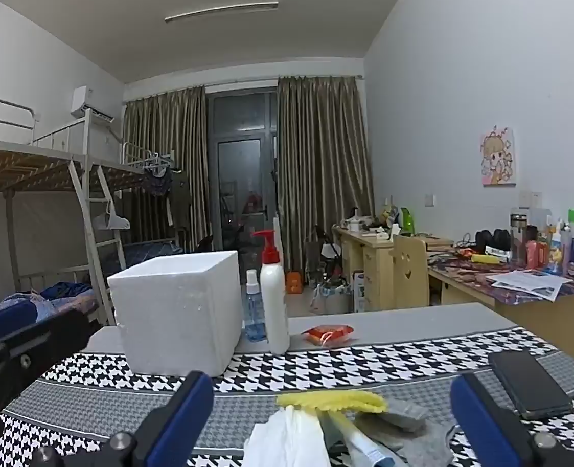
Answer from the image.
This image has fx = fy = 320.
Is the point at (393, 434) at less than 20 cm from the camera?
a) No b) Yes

a

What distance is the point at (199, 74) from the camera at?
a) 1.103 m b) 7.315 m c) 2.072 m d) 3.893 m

d

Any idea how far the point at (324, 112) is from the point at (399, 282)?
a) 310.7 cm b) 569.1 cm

a

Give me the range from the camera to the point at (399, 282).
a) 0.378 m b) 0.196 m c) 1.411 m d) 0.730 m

c

